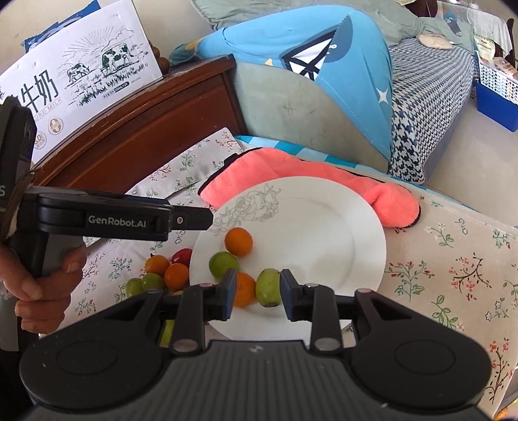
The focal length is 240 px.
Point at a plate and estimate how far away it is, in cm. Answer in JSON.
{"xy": [311, 227], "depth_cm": 25.6}
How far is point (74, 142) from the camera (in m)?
0.287
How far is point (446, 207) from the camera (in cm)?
23.1
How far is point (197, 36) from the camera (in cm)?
62.5
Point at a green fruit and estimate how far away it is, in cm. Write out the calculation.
Pixel: (268, 279)
Edge pixels: (267, 268), (268, 307)
Apparent span = √((268 − 267)² + (307 − 268)²) = 39 px
True span ≈ 3.4 cm
Depth = focal length × true span ÷ apparent span = 240 × 3.4 ÷ 39 = 20.9 cm
